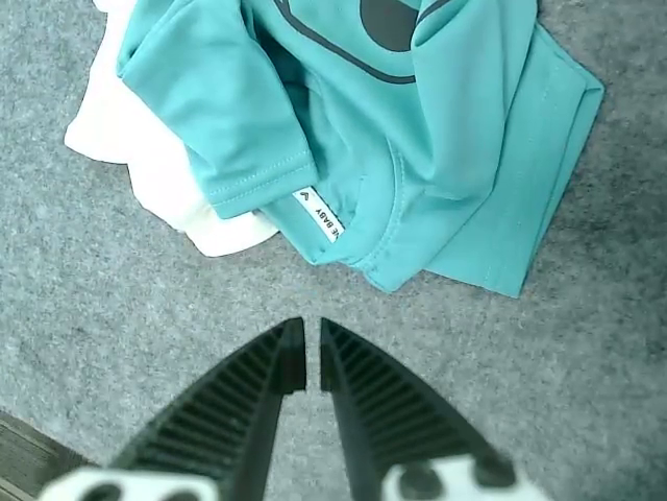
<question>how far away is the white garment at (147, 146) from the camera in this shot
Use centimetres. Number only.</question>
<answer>24</answer>
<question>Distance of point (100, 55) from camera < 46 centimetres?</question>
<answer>Yes.</answer>
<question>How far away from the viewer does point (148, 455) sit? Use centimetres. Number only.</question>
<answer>8</answer>
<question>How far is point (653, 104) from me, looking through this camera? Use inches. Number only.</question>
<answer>9</answer>
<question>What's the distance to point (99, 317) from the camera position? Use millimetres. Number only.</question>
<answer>295</answer>
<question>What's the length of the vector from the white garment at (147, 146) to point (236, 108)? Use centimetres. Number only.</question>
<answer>6</answer>
